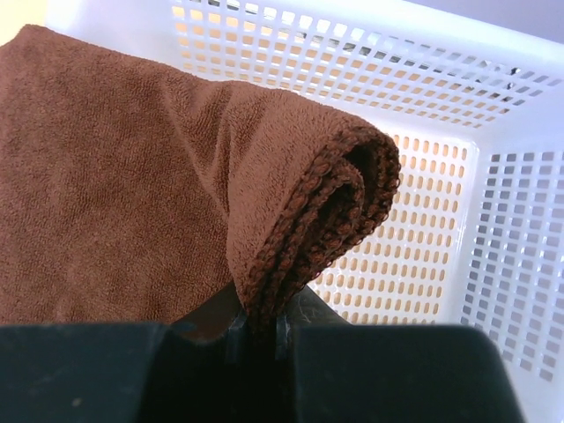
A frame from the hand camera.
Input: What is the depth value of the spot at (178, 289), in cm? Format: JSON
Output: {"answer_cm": 15.3}
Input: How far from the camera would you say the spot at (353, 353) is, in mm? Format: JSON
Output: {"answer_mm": 32}
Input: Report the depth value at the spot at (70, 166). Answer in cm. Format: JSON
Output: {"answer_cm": 15.7}
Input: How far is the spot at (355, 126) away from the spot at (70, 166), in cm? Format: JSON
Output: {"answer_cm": 13.6}
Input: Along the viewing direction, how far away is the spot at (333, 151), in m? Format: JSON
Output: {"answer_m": 0.081}
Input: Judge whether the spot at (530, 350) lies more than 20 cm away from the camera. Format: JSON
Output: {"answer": true}
